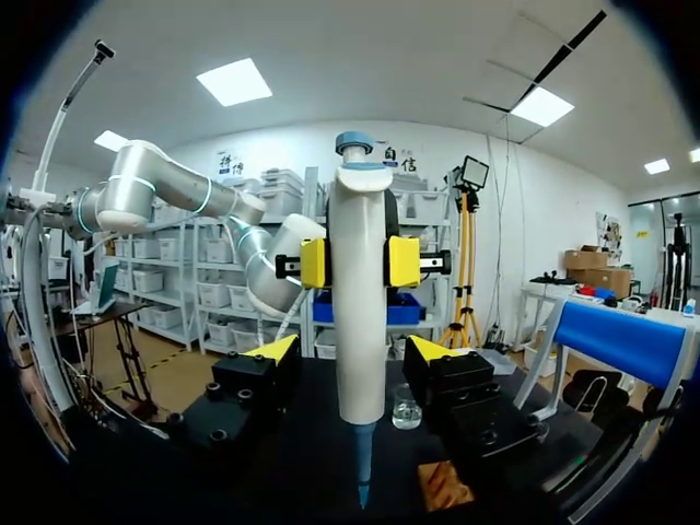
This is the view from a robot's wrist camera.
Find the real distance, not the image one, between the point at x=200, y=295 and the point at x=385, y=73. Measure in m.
about 2.676 m
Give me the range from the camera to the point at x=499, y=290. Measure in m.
about 2.282 m
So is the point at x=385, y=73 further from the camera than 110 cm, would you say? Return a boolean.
true
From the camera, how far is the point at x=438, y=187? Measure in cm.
about 230.8 cm
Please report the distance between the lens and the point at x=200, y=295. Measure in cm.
about 187.9 cm
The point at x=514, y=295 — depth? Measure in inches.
about 89.8 in
